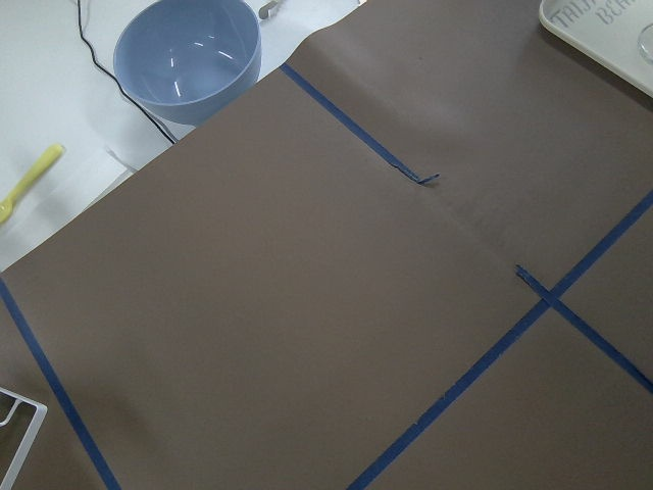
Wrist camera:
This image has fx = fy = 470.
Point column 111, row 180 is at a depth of 26.0 in.
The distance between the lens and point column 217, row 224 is 19.8 in.
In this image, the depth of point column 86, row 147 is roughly 27.2 in.
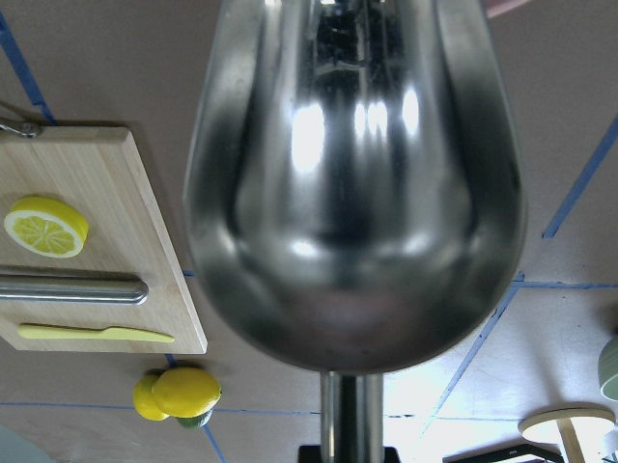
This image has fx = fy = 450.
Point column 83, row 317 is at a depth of 19.3 in.
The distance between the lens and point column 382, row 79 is 4.1 in.
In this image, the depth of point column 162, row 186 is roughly 14.1 in.
